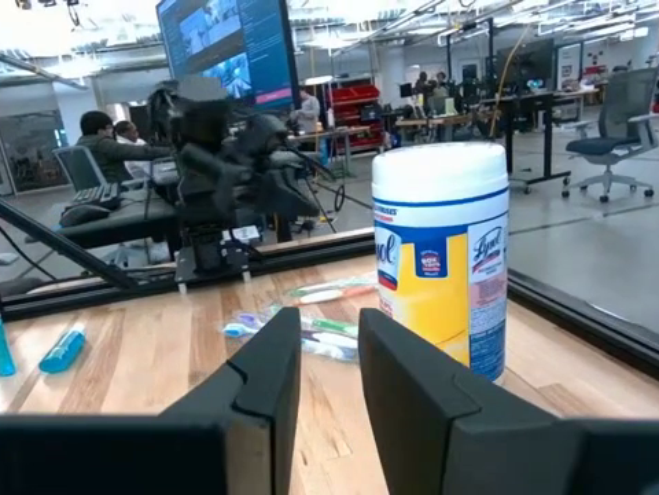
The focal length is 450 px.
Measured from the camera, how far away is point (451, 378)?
2.81 inches

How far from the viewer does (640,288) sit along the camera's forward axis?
257.9cm

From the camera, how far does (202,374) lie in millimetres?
476

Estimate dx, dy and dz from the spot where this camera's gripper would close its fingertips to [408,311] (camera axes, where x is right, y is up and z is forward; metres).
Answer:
(0.064, -0.034, 0.268)

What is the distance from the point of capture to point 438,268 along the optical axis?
35.6cm

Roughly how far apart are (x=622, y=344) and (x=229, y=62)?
3.566 ft

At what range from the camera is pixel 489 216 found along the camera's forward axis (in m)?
0.352

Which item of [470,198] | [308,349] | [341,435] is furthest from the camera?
[308,349]

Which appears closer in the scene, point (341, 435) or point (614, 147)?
point (341, 435)

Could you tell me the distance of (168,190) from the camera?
112.9 centimetres

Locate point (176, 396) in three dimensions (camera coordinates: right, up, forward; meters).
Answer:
(-0.156, -0.152, 0.440)

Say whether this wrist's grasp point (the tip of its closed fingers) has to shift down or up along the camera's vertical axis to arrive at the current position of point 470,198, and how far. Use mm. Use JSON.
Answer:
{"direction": "up", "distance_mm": 55}

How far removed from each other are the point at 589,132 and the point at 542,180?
3.342ft

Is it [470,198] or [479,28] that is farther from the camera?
[479,28]

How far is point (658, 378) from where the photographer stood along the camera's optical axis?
0.410m

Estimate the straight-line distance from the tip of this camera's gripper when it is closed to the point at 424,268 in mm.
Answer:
260

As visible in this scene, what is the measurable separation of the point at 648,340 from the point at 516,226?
3.603m

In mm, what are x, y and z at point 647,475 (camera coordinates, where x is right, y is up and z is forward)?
(26, -18, 39)

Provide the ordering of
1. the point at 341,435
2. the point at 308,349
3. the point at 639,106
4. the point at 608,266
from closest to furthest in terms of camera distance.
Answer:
the point at 341,435 < the point at 308,349 < the point at 608,266 < the point at 639,106

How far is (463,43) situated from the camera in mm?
5510

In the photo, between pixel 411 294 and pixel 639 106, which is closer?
pixel 411 294

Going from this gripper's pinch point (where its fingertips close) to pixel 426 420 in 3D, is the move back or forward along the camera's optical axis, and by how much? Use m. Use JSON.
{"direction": "back", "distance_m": 0.043}

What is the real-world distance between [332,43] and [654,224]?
362.0 centimetres

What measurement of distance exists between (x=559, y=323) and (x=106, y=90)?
5270 millimetres

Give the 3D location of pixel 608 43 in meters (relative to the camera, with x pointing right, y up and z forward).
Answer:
(3.142, 2.309, 5.361)

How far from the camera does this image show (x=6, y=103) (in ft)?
14.326

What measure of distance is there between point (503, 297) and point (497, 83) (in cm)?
527.8
